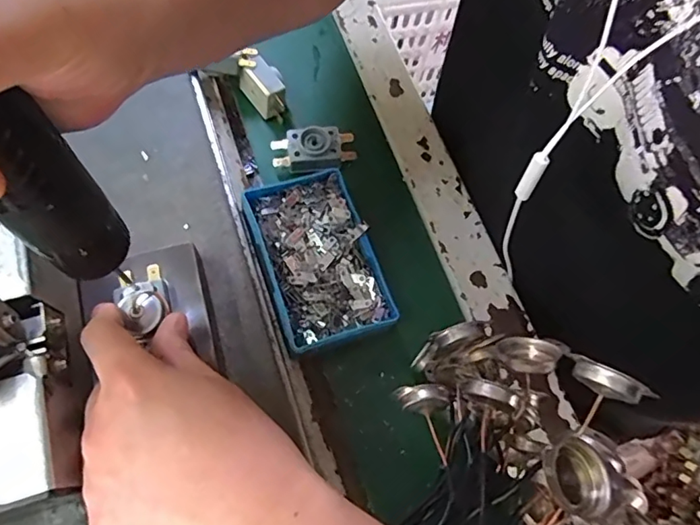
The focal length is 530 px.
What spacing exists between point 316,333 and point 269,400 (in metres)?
0.051

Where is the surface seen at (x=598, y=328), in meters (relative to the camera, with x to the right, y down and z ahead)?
(0.151, 0.040, 0.332)

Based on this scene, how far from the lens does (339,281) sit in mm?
347

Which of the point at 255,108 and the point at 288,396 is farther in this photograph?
the point at 255,108

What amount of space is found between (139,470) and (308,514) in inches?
2.61

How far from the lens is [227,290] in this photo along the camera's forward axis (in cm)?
31.7

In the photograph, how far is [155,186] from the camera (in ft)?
1.109

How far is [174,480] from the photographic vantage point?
18.8 centimetres

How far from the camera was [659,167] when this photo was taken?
24.3cm

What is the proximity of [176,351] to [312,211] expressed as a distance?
14.4 centimetres

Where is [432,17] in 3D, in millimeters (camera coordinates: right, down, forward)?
(106, -320, 694)

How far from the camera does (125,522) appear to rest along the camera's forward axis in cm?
19.3

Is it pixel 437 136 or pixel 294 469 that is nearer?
pixel 294 469

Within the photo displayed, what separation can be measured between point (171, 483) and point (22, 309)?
111mm

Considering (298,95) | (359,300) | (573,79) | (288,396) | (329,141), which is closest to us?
(573,79)

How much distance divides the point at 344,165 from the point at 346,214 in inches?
2.06

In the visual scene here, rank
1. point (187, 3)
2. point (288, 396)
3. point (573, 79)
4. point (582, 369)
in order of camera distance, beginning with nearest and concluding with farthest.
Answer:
point (187, 3)
point (582, 369)
point (573, 79)
point (288, 396)

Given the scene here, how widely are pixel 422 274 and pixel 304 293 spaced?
3.30 inches

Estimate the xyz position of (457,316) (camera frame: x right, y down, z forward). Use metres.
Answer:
(0.071, 0.036, 0.357)

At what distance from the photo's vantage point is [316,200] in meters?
0.359

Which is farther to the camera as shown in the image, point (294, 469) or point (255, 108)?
point (255, 108)

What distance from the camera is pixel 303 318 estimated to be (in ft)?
1.088

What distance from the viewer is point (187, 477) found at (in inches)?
7.38
